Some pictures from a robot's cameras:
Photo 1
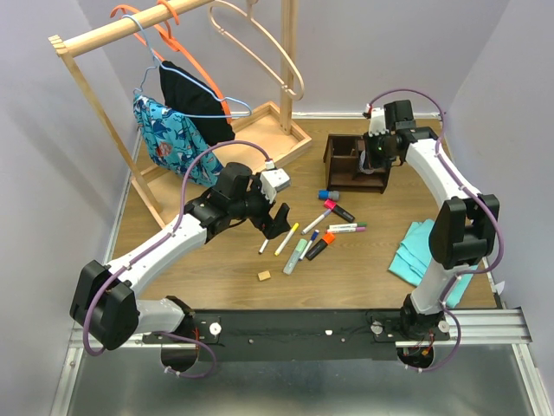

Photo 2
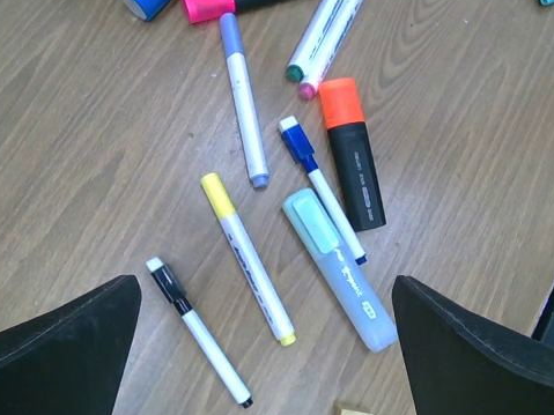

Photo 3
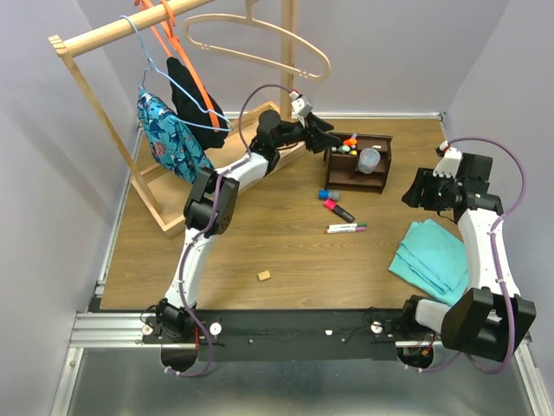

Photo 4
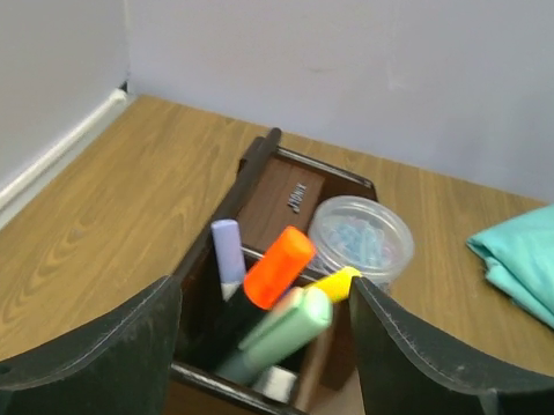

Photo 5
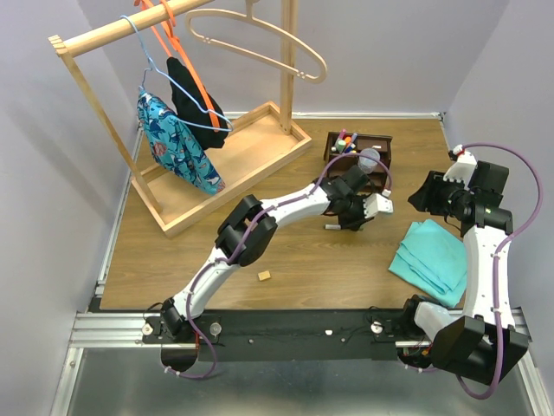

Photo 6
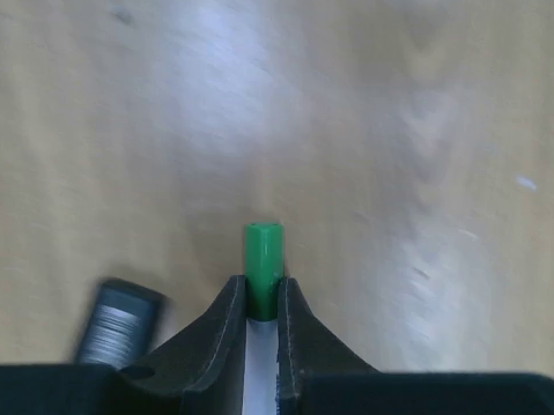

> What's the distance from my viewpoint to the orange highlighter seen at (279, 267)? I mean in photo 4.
Depth: 19.8 cm.
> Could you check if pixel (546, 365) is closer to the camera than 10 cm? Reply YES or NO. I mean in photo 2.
YES
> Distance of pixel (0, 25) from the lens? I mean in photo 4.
Roughly 39.5 cm from the viewpoint.
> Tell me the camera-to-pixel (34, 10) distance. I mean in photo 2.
Close to 31.2 cm.
